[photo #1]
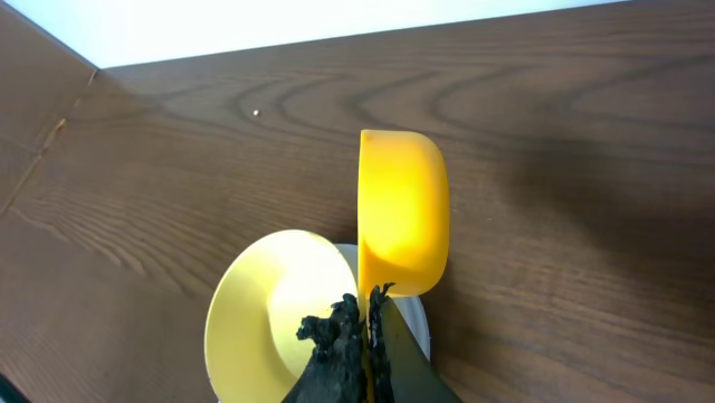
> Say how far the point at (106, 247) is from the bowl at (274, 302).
13.9 in
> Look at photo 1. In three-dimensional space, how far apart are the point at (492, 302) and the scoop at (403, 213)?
6.6 in
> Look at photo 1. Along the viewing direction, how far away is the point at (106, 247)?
19.5 in
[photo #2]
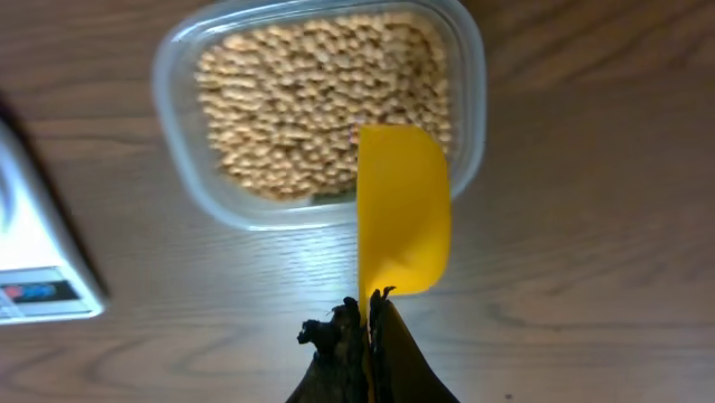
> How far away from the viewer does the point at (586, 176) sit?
10.4 in
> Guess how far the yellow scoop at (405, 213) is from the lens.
4.3 in
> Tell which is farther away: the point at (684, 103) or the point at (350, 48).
the point at (684, 103)
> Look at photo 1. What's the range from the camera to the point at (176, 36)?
23.1 in
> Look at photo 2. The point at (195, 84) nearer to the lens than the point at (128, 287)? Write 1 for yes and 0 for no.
1
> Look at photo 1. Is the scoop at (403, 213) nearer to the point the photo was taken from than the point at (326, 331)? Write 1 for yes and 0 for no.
0
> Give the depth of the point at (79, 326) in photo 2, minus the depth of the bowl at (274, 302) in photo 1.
2.5 in
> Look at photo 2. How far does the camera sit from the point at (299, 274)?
12.2 in
